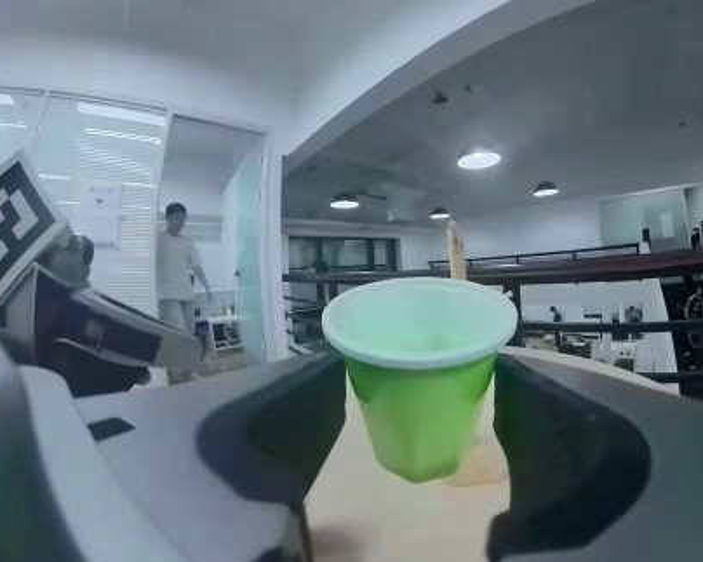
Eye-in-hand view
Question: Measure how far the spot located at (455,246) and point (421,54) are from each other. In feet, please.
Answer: 4

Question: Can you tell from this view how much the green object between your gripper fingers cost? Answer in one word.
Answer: No

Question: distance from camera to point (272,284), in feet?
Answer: 7

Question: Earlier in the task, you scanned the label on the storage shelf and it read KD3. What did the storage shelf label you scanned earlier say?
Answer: It said KD3.

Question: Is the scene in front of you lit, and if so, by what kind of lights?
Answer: Yes, the indoor space is lit by bright ceiling lights, including round hanging lamps.

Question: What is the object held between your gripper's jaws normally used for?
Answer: It is a cup, normally used for holding drinks.

